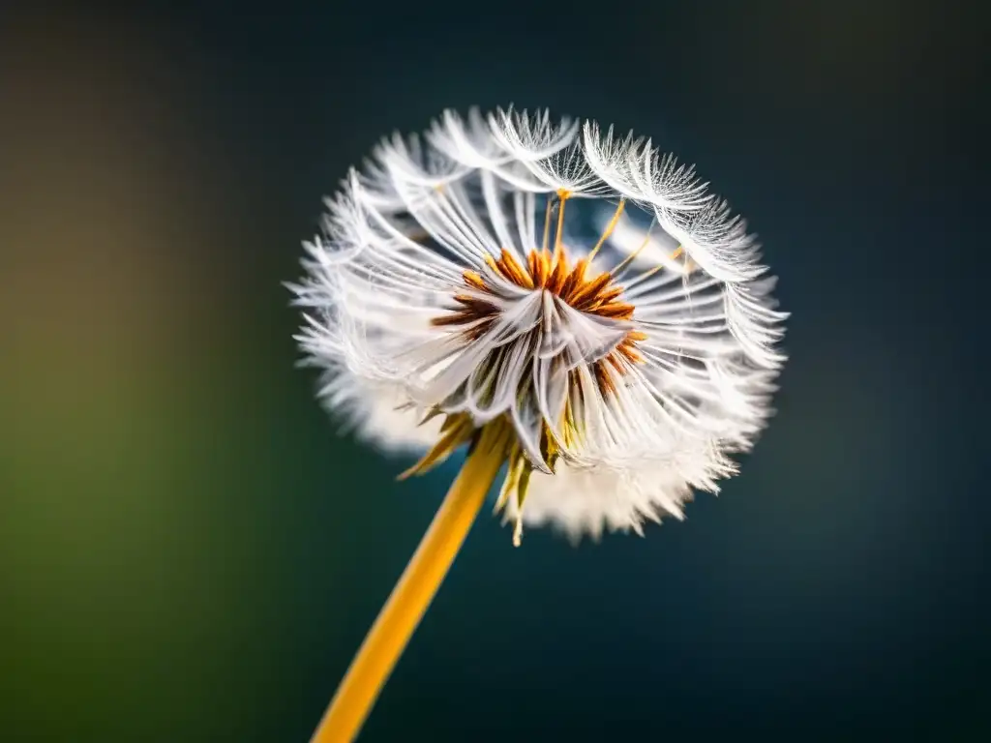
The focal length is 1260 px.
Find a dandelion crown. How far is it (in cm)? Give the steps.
Pixel: (546, 315)
Edges: (324, 223), (768, 406)
Apparent size = sqrt((768 - 324)^2 + (406 - 223)^2) = 480 px
True size: about 4.2 cm
Distance from the camera = focal length * true size / apparent size = 1260 * 4.2 / 480 = 11.0 cm
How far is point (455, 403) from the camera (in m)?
0.103
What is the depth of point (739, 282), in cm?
10.9
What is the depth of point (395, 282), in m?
0.115
